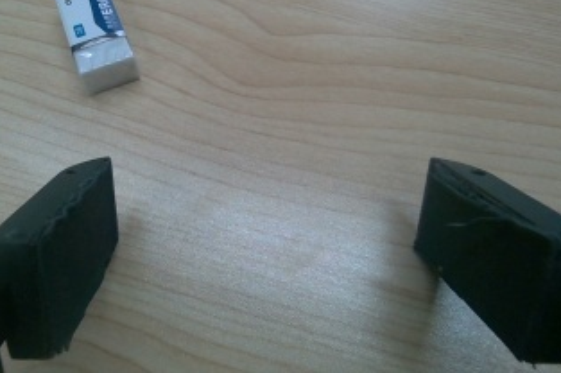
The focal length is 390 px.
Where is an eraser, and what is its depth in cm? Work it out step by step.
Location: (95, 36)
Endpoints: (68, 41), (120, 24)
Size in the image = √((120 - 68)² + (41 - 24)²) = 55 px
True size ≈ 1.7 cm
Depth = focal length · true size / size in the image = 390 · 1.7 / 55 = 12.1 cm
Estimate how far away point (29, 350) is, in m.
0.063
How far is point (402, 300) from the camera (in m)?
0.095
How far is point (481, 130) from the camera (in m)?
0.118
